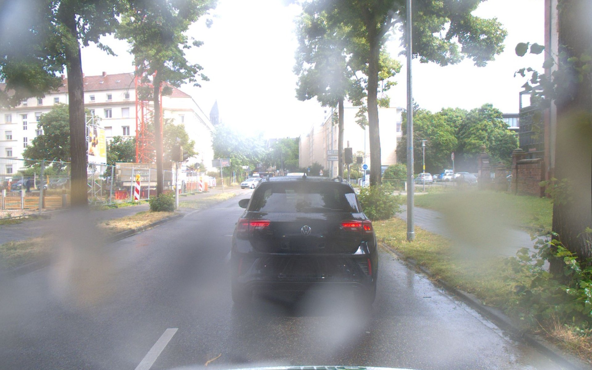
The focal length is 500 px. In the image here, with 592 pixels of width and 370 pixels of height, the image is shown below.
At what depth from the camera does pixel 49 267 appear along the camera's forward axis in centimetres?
951

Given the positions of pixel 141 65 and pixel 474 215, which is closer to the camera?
pixel 474 215

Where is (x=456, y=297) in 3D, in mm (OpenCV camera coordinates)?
(2169, 1539, 6959)

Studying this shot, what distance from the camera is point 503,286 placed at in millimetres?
6341

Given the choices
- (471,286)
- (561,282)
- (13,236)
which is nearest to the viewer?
(561,282)

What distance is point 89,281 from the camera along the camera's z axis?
12.9m

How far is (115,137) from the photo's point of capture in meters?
70.6

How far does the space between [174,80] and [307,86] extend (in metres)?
12.6

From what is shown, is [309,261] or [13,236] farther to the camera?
[13,236]

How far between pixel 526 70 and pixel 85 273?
11296mm

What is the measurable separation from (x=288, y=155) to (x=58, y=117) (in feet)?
123

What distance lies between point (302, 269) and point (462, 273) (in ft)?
11.2

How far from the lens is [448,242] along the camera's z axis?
11160 millimetres

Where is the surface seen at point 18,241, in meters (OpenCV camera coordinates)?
(-6.40, 1.29, 11.28)

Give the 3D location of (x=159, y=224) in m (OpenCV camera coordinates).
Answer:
(-5.09, 1.44, 17.96)

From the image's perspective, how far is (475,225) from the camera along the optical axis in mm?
14958

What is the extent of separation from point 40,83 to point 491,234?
37.0 ft

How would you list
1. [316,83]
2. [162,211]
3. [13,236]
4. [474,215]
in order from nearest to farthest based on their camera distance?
[13,236] < [474,215] < [162,211] < [316,83]

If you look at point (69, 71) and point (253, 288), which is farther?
point (69, 71)

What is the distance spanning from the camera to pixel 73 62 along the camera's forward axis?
506 inches

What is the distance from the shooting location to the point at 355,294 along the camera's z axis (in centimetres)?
544

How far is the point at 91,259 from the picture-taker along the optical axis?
10192mm

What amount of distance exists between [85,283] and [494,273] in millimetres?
10032
